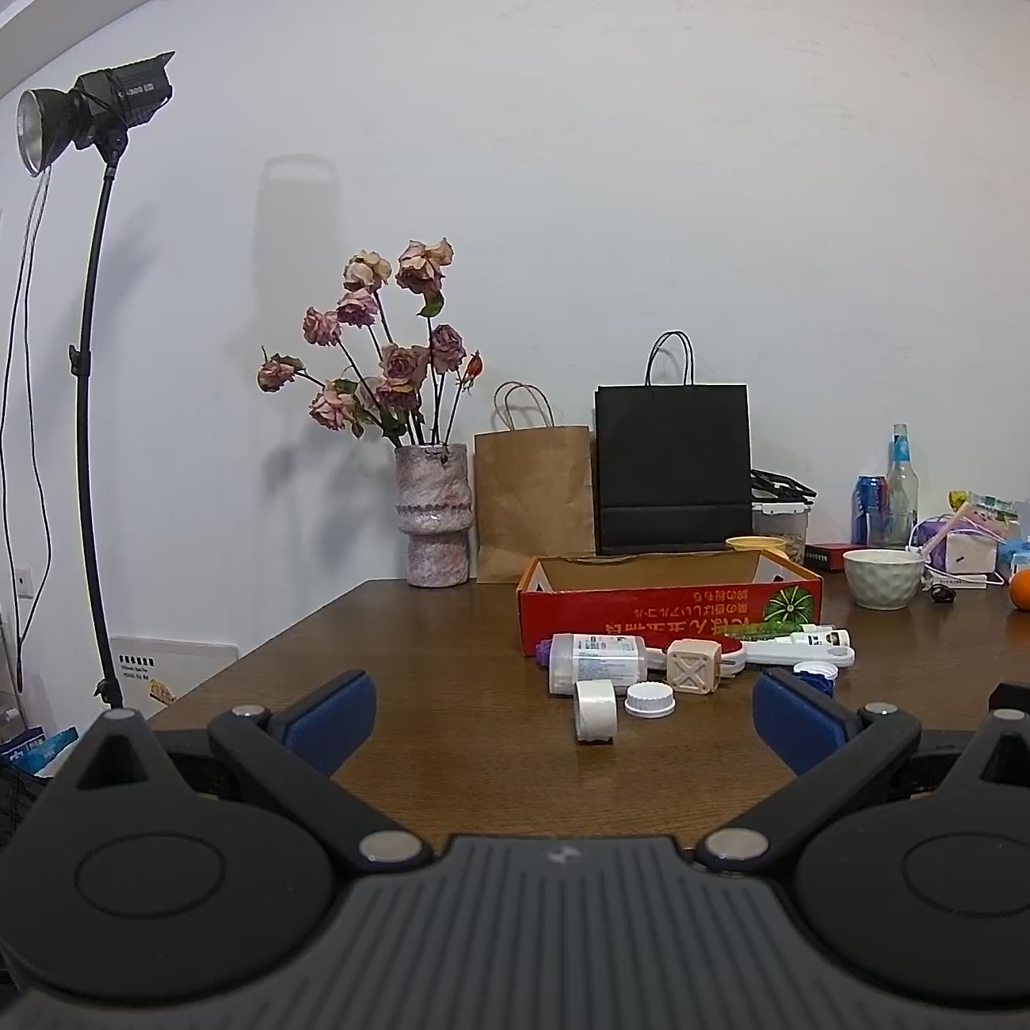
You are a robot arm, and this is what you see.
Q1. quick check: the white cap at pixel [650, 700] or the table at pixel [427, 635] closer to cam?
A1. the white cap

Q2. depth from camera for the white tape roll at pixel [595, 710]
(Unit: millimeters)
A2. around 402 mm

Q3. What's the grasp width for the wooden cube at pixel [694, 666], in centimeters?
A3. around 4.8 cm

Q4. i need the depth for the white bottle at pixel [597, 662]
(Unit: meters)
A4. around 0.491 m

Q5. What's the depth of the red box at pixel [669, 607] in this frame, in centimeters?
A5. around 60.5 cm

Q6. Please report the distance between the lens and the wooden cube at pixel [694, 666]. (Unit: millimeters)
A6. around 496 mm

